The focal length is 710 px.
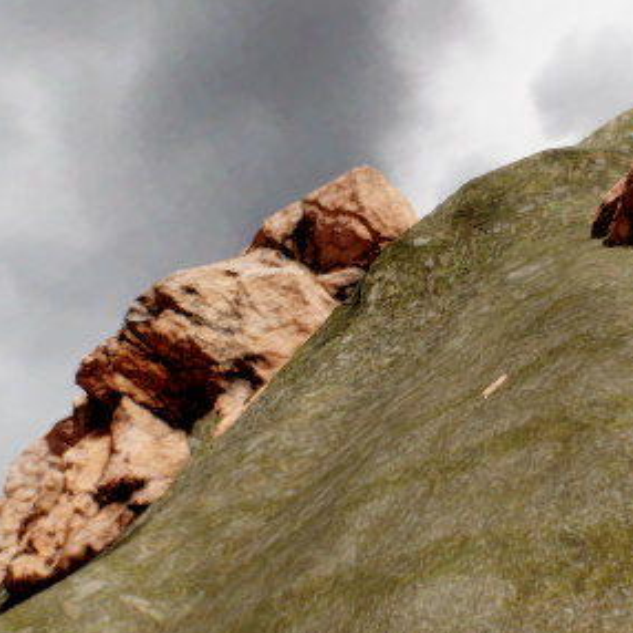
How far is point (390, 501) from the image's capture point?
569 inches

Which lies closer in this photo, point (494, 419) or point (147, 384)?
point (494, 419)

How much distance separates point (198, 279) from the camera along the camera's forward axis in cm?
5194

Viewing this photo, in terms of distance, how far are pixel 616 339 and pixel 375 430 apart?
9.18 metres

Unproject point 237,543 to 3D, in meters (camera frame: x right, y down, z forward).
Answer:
(-2.15, 6.79, 22.12)

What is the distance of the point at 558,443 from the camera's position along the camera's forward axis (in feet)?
38.5

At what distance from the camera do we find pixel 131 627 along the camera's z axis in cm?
2003

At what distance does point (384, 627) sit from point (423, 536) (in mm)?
2219

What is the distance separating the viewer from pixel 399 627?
957 cm

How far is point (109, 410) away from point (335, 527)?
4010 cm

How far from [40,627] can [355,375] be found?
16.4 m

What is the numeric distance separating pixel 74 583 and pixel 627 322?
1798 centimetres

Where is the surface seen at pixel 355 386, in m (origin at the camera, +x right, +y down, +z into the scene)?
(1.90, 3.08, 31.53)

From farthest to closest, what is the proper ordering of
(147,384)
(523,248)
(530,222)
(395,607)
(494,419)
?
1. (147,384)
2. (530,222)
3. (523,248)
4. (494,419)
5. (395,607)

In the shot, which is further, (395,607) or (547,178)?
(547,178)

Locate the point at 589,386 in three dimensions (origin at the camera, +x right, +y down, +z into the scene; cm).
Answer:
(523, 134, 1280)

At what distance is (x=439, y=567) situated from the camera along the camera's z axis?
34.2ft

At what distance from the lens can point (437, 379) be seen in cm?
2153

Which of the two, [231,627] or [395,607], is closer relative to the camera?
[395,607]

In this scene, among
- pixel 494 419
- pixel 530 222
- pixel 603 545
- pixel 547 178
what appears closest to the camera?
pixel 603 545

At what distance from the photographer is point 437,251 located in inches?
1573

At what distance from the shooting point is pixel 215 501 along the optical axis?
1040 inches

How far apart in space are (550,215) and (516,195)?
5.72 m
